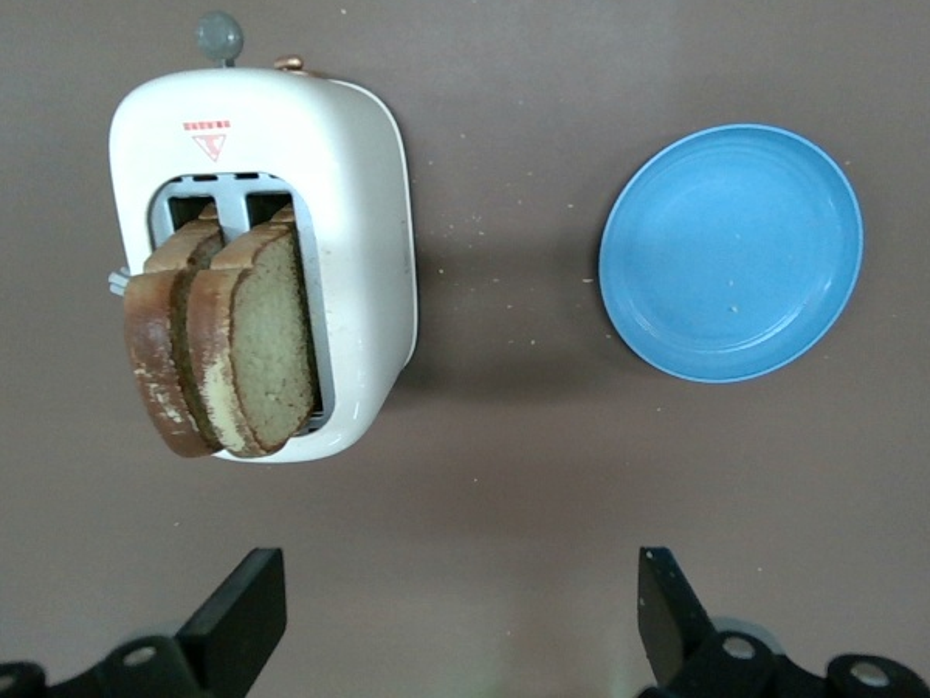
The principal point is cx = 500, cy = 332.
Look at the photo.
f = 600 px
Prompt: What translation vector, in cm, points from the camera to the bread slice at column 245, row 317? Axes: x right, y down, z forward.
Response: -11.6, -0.7, 27.2

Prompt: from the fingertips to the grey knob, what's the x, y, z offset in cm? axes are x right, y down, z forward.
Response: -13.1, -21.3, 13.4

